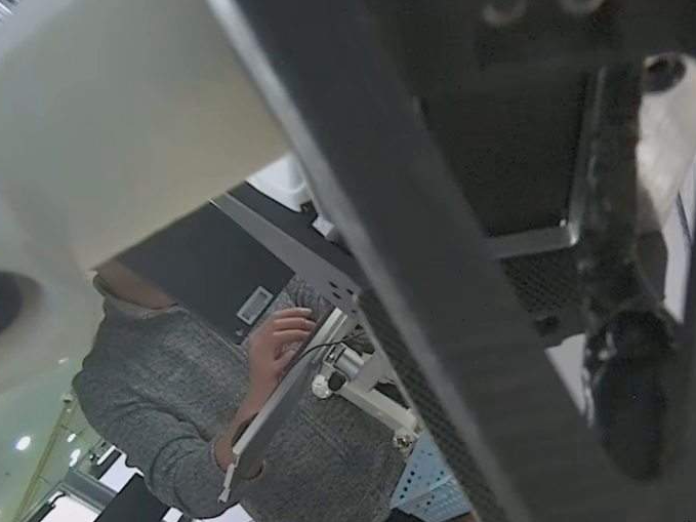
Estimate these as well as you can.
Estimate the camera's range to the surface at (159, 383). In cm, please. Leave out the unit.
114.6
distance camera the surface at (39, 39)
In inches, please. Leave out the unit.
4.3
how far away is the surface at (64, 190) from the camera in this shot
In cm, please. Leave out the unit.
12.1
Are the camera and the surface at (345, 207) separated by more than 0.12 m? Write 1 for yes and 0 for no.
0
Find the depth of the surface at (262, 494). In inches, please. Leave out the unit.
44.0
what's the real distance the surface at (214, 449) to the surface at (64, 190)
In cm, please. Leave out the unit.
103.4
